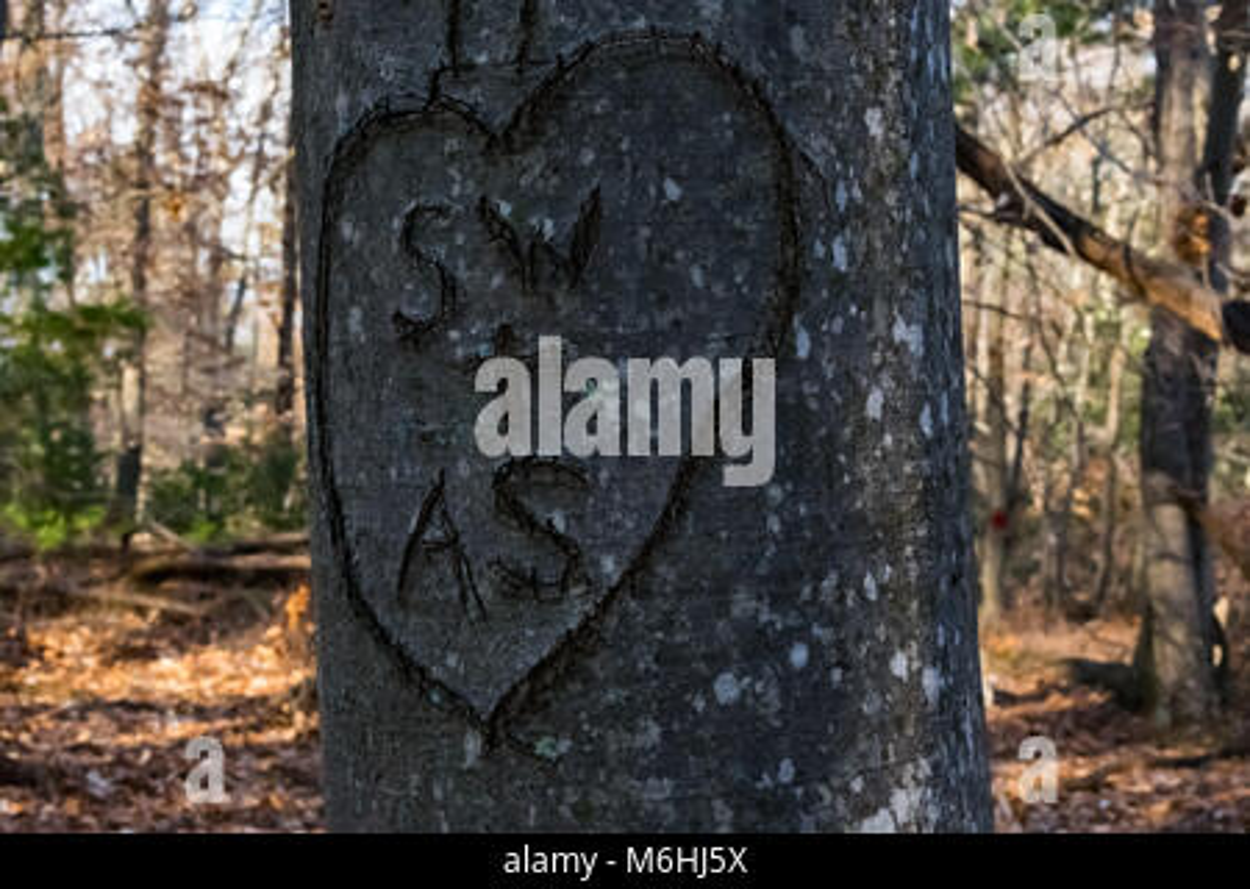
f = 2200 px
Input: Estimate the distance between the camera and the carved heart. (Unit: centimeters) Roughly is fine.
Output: It's 96 cm away.
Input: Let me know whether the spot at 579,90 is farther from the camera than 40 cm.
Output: Yes
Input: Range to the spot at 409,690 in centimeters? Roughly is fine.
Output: Its depth is about 96 cm.
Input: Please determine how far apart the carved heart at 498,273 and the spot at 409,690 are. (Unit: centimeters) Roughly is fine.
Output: They're about 19 cm apart.
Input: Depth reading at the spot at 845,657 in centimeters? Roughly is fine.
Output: The depth is 96 cm.
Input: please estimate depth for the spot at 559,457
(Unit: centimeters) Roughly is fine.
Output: I'd say 96 cm.
